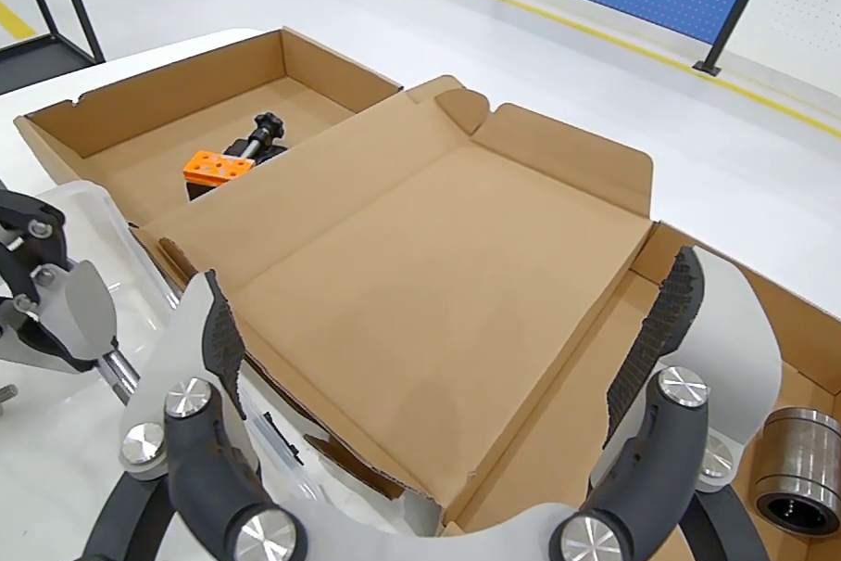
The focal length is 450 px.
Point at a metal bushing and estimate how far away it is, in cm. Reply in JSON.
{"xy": [802, 471], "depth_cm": 27.3}
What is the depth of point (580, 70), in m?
2.23
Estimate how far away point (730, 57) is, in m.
2.33
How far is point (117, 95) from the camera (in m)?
0.47
